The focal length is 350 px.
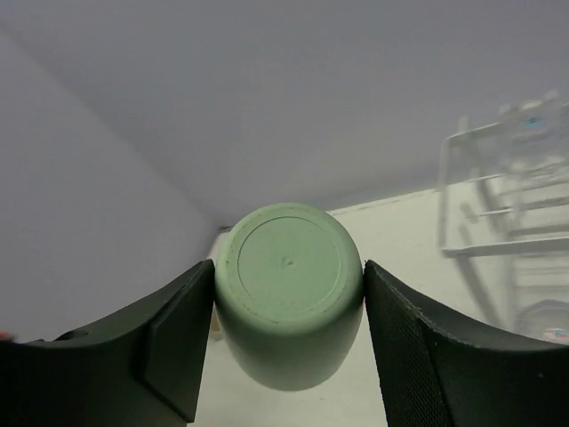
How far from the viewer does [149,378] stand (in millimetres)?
79

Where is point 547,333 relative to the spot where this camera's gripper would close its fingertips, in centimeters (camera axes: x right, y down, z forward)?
(31.5, 12.2, 27.4)

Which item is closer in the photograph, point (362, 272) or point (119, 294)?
point (362, 272)

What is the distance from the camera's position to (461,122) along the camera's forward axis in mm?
589

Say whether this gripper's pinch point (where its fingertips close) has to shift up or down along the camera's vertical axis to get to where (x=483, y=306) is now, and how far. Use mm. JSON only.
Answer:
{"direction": "down", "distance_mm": 67}

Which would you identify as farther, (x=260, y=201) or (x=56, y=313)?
(x=260, y=201)

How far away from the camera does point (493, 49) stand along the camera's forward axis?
0.487m

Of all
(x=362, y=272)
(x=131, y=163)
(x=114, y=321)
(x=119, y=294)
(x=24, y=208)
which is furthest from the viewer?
(x=131, y=163)

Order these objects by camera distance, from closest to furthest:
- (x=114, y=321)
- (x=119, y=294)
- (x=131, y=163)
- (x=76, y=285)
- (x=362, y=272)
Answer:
(x=114, y=321) < (x=362, y=272) < (x=76, y=285) < (x=119, y=294) < (x=131, y=163)

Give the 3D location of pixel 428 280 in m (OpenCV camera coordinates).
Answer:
(0.222, 0.100, 0.564)

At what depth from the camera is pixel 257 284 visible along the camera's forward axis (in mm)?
123

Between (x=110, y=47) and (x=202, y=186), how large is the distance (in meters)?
0.392

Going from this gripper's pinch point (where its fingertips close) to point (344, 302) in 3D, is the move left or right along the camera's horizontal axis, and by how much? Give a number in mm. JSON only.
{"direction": "right", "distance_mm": 20}

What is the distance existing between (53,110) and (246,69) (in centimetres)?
50.0

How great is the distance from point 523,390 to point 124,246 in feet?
3.129

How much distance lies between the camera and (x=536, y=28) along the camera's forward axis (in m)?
0.455

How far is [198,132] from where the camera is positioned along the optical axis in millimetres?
800

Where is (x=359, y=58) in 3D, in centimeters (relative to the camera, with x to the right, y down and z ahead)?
(10.8, -25.6, 55.4)

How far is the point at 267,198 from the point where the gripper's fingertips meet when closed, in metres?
0.775

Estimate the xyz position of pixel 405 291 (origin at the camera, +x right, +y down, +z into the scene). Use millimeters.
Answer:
(35, 22, 106)

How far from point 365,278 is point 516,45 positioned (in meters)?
0.510

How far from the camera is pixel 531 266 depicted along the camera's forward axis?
48.3 cm

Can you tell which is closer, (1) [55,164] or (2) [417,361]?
(2) [417,361]

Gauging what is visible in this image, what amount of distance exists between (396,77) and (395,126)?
96 mm

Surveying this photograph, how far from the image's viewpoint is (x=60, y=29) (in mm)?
696

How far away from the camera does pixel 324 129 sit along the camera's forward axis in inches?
26.98

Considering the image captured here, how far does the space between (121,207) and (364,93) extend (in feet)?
2.171
